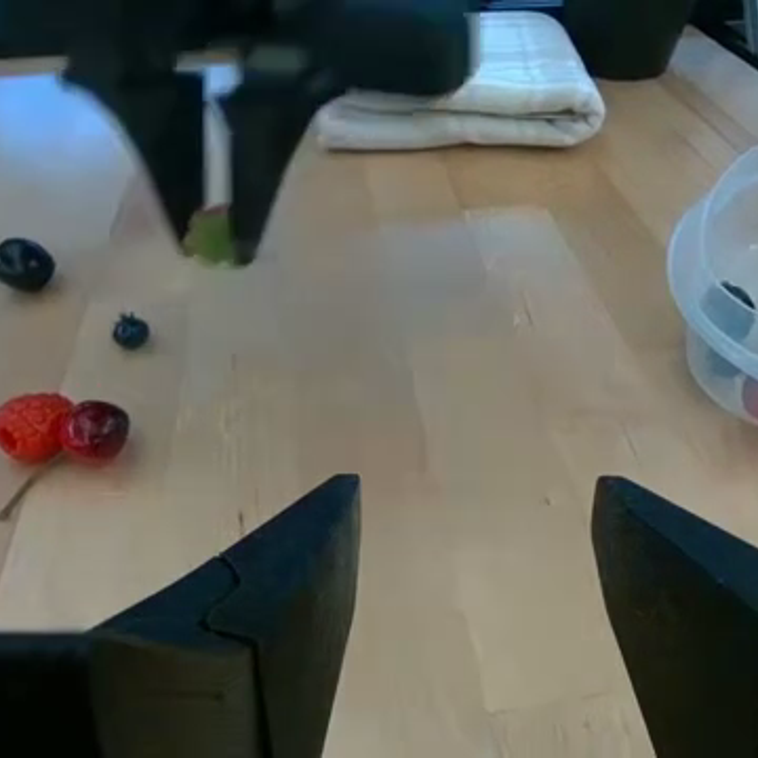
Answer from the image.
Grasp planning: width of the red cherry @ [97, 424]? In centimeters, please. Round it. 2 cm
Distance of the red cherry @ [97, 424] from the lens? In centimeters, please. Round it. 23 cm
